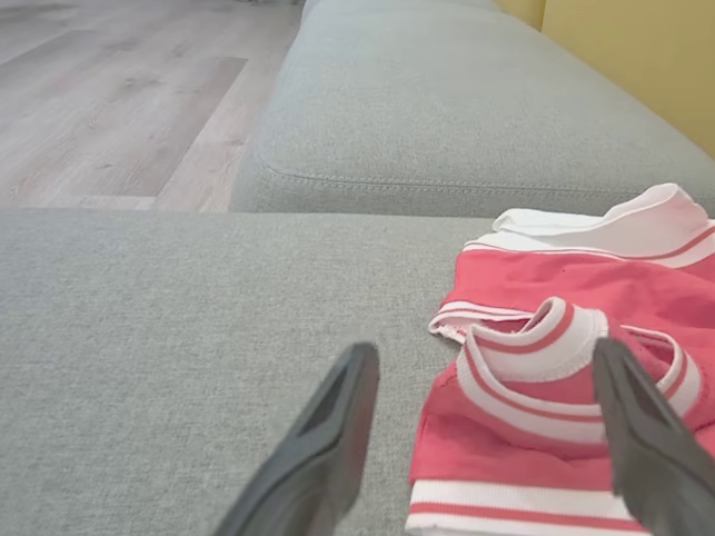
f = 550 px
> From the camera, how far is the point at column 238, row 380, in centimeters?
22.8 cm.
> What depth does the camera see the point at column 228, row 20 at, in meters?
3.008 m.
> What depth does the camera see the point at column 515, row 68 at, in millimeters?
781 mm.
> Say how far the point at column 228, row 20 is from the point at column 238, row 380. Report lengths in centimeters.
311.4 cm.
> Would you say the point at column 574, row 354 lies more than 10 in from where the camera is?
No.
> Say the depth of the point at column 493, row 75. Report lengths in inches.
28.8 in.
